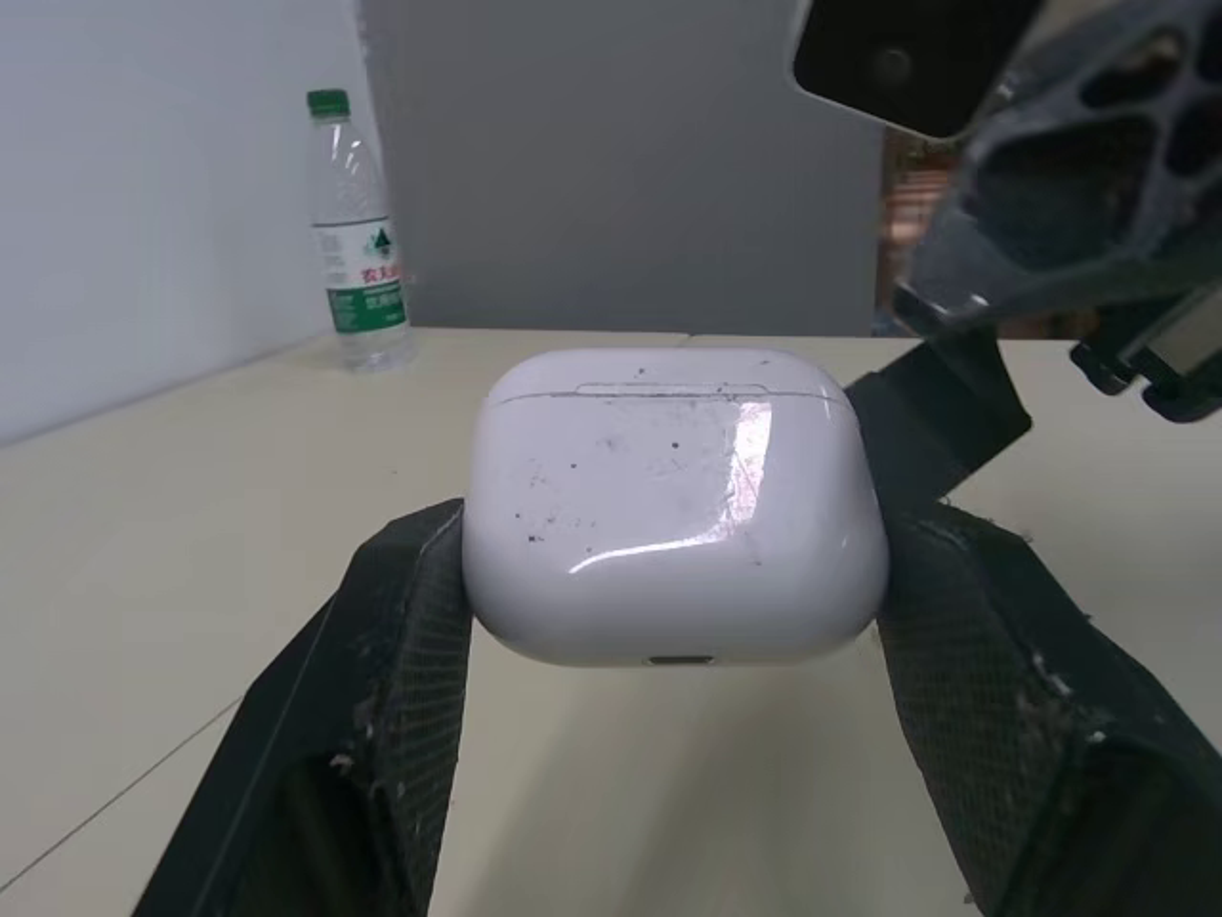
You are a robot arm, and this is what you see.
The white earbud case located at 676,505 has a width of 48mm.
